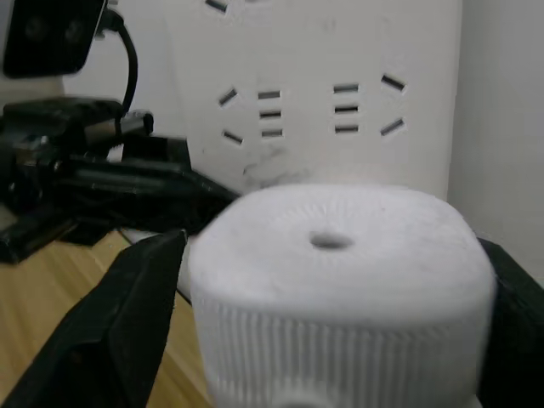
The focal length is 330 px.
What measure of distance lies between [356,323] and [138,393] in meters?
0.05

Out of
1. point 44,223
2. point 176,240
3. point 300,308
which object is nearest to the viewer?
point 300,308

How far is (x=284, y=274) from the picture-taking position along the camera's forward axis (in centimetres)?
6.6

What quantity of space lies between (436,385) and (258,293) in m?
0.04

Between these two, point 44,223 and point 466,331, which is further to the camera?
point 44,223

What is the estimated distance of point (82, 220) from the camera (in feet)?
0.41

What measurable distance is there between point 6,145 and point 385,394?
0.14 meters

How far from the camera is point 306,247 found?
2.77 inches

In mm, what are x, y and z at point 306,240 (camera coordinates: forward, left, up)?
(73, -7, -9)

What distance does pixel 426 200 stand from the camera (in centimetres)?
8.4

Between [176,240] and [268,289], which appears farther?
[176,240]

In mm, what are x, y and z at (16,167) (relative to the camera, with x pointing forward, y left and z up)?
(112, 89, 11)

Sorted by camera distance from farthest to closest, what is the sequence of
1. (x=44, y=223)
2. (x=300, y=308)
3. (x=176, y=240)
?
1. (x=44, y=223)
2. (x=176, y=240)
3. (x=300, y=308)

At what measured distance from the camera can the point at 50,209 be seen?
118mm

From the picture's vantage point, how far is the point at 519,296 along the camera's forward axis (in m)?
0.06

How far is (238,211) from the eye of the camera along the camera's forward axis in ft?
0.29

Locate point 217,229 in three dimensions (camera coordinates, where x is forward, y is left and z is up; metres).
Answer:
(0.081, 0.014, -0.007)

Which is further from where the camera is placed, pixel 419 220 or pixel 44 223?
pixel 44 223

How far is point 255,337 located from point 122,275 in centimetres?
3.0

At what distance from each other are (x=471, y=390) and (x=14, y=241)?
0.14 meters

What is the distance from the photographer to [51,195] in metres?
0.12

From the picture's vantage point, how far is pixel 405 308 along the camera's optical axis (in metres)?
0.06

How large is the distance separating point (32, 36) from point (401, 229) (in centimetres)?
12.6
